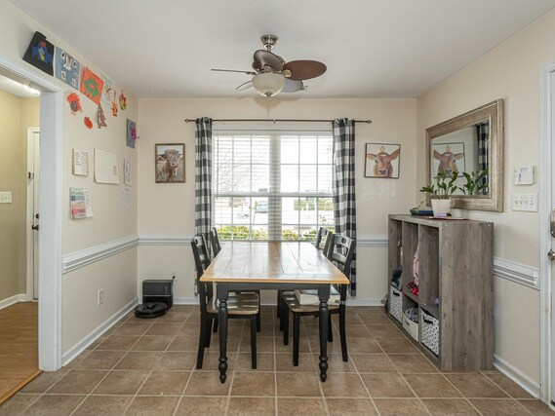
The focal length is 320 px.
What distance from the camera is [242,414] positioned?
1832mm

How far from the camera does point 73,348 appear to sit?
2.42 m

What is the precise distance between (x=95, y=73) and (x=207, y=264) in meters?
1.98

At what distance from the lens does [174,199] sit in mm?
3690

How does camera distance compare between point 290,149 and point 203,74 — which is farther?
point 290,149

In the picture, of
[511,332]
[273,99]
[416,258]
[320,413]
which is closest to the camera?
[320,413]

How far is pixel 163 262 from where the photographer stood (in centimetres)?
369

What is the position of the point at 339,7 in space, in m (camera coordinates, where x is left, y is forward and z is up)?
(-0.38, 1.96, 1.23)

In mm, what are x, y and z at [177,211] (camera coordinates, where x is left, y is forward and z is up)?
(1196, 3692, -47)

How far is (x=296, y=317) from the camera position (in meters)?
2.35

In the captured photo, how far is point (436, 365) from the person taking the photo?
2439mm

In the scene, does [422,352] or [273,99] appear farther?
[273,99]

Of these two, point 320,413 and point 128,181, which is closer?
point 320,413

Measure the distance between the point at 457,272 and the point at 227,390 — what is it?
184cm

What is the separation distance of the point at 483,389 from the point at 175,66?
3.43m

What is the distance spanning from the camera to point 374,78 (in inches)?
123

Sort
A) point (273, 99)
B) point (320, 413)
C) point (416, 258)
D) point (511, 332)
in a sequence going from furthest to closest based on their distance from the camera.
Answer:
point (273, 99)
point (416, 258)
point (511, 332)
point (320, 413)

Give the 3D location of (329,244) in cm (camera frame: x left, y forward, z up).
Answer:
(-48, 295, -34)

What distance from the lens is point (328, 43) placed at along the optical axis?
242 centimetres

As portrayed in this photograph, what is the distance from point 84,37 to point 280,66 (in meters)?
1.48

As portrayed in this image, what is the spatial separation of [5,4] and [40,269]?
5.60ft

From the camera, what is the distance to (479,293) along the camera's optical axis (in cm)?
241

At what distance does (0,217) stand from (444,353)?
442cm
